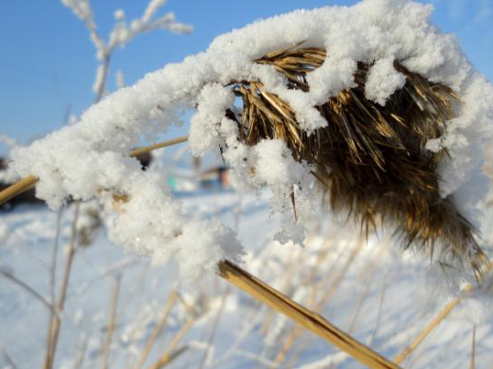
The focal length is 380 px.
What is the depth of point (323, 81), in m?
0.109
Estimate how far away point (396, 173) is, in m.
0.133
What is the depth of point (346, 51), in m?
0.111
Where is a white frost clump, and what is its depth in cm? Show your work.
Location: (265, 162)
Edges: (41, 195), (459, 52)
Size in pixels = sqrt((459 - 41)^2 + (195 - 52)^2) = 442 px
Real size: about 13.0 cm
Distance from the camera = focal length * real size / size in pixels = 380 * 13.0 / 442 = 11.2 cm
